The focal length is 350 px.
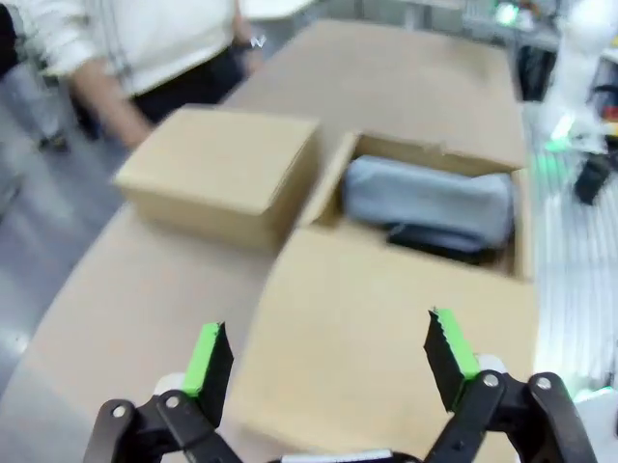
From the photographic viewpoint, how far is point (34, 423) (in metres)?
0.301

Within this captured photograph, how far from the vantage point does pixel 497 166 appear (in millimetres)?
418

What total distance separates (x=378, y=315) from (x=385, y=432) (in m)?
0.104

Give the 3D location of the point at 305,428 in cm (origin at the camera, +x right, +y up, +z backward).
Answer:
(0.3, -14.6, -24.3)

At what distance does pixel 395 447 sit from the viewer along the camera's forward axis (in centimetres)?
22.5

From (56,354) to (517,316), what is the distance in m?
0.535

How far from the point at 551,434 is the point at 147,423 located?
112 millimetres

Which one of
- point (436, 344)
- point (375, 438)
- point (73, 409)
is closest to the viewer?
point (436, 344)

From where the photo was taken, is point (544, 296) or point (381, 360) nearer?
point (381, 360)

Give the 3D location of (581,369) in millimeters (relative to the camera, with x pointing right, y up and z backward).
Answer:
(485, -226, -434)

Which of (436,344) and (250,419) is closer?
(436,344)

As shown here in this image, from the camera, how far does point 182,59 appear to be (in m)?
0.722

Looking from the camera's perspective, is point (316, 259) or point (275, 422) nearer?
point (275, 422)

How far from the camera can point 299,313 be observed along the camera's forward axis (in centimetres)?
31.0

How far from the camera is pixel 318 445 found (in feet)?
0.768

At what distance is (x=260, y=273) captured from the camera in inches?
17.59

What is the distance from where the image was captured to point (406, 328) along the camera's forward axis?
11.43 inches

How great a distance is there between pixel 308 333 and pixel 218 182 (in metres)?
0.229

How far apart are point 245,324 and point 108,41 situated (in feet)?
2.137

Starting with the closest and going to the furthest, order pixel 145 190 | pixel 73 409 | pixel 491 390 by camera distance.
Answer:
pixel 491 390
pixel 73 409
pixel 145 190

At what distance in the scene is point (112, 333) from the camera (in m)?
0.390

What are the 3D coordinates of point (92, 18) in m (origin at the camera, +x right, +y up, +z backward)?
(-0.432, 0.457, -0.530)

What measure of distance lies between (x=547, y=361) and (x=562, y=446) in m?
0.550
